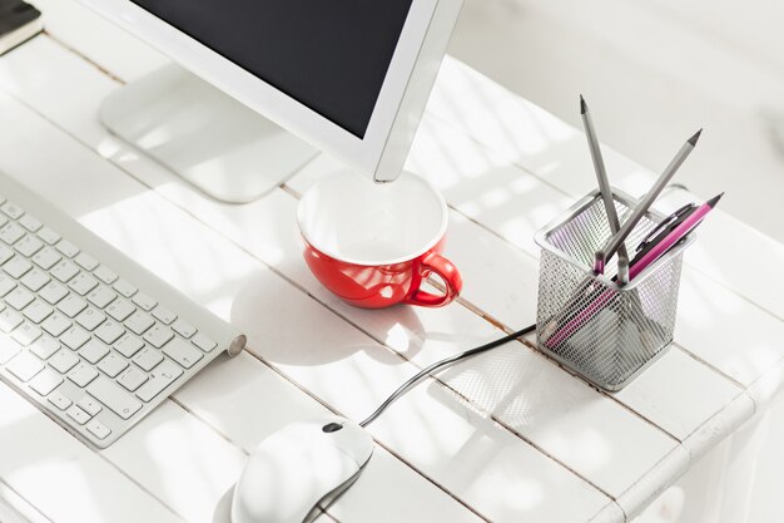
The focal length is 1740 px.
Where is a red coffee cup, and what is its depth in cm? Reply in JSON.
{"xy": [377, 240], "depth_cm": 124.8}
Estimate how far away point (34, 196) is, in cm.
127.1
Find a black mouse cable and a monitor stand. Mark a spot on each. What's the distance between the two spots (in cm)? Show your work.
Black mouse cable: pixel (441, 365), depth ≈ 118.6 cm
Monitor stand: pixel (203, 134), depth ≈ 133.8 cm
Gap across the image ≈ 24.6 cm
Depth gap = 133.8 − 118.6 = 15.2 cm
Distance = √(gap across the image² + depth gap²) = √(24.6² + 15.2²) = 28.9 cm
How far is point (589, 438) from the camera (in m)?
1.149
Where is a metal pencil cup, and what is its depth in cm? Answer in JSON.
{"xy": [599, 301], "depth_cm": 114.5}
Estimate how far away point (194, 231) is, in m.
1.276
